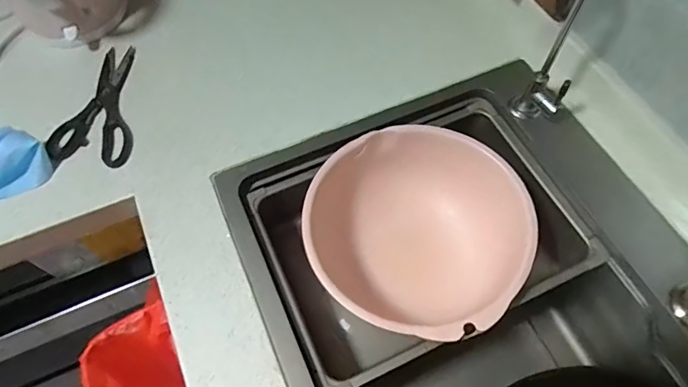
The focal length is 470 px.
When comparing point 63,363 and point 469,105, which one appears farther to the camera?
point 63,363

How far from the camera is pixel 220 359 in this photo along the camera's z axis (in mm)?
471

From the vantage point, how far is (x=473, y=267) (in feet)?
1.91

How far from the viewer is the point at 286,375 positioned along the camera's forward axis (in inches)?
18.41

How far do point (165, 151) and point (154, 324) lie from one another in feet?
0.76

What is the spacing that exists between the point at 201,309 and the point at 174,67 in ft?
1.35

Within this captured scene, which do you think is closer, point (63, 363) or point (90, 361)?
point (90, 361)

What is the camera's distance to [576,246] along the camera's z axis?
0.58m

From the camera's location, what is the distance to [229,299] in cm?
50.5

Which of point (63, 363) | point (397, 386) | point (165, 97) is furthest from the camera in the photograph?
point (63, 363)

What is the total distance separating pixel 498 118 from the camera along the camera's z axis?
0.64 meters

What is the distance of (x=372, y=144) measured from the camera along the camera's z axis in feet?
1.98

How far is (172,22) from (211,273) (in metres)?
0.47

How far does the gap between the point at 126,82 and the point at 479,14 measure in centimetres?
57.7

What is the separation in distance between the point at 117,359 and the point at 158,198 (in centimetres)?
21.8

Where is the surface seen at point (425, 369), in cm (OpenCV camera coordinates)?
(11.0, 23.8, 63.0)

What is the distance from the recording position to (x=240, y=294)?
20.05 inches

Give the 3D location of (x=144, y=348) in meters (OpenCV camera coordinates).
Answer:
(-0.260, 0.202, 0.612)

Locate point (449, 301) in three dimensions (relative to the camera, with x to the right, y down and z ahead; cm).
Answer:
(13.0, 13.4, 57.8)

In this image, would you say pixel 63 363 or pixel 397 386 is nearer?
pixel 397 386

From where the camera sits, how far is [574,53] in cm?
61.7

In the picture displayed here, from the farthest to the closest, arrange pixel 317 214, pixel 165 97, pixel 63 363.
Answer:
pixel 63 363, pixel 165 97, pixel 317 214

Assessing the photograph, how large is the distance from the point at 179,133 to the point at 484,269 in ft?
1.47
